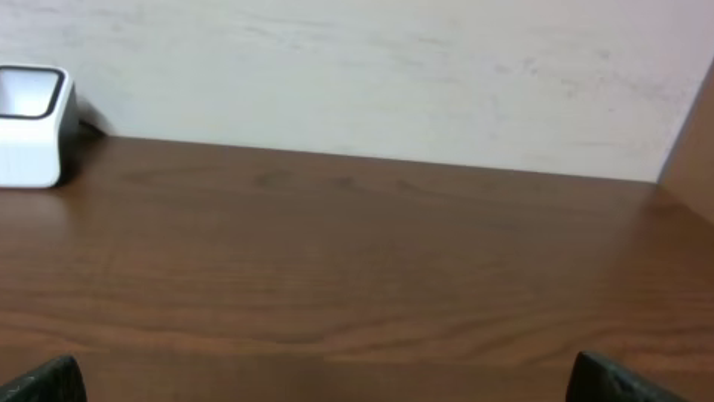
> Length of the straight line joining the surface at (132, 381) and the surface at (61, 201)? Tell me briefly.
It's about 0.233 meters.
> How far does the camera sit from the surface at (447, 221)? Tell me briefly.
I'd say 0.485 meters.
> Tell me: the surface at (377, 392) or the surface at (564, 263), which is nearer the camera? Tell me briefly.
The surface at (377, 392).
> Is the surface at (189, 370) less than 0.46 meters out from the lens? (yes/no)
Yes
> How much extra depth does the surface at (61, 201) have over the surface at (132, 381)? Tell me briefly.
Estimated 0.154 meters.
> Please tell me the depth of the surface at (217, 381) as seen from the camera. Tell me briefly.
That's 0.272 meters.
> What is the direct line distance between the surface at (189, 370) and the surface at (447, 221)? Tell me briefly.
I get 0.293 meters.
